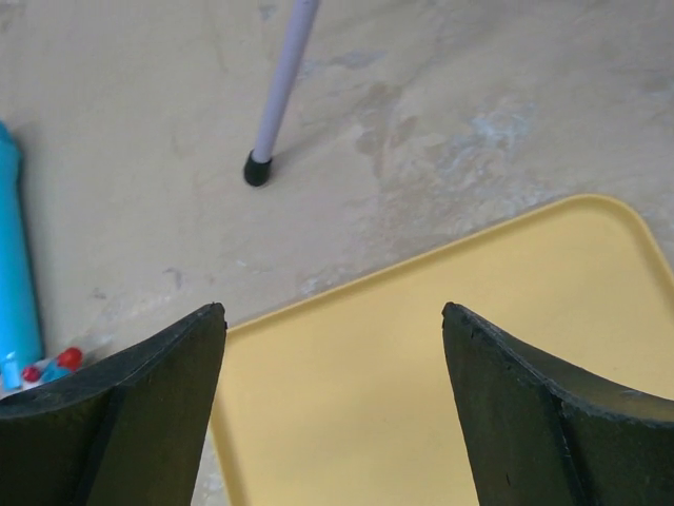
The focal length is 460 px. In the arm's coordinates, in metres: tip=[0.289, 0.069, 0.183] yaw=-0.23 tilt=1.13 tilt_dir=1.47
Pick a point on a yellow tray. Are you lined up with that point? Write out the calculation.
Yellow tray: pixel (337, 426)
Going straight down, the gripper lands at: (397, 369)
Offset right in the image: about -0.042 m
Offset up in the image: about -0.036 m
Image right, in the arm's axes = (cos(yaw), sin(yaw)) = (cos(-0.23), sin(-0.23)) = (0.974, -0.228)
Image up, in the arm's axes = (-sin(yaw), cos(yaw)) = (0.228, 0.974)
Move = offset right * image right + offset up * image up = -0.042 * (0.974, -0.228) + (-0.036) * (0.228, 0.974) = (-0.049, -0.025) m
Goal = tip + move = (0.289, 0.069) + (-0.049, -0.025) = (0.240, 0.044) m
Length of the move = sqrt((-0.049)^2 + (-0.025)^2) = 0.055 m
Lined up (within 0.02 m)? 0.055 >= 0.02, so no
